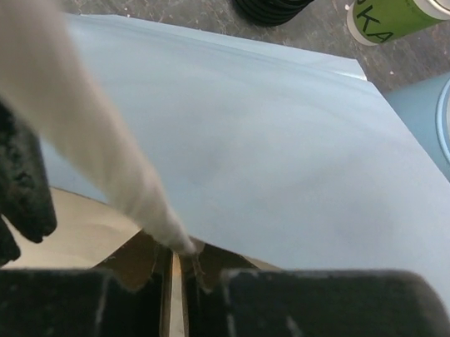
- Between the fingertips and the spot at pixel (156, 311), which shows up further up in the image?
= the fingertips
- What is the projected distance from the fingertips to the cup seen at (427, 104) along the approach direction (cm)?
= 14.7
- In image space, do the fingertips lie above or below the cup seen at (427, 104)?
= below
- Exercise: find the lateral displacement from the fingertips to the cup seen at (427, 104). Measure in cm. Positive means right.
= 21.0
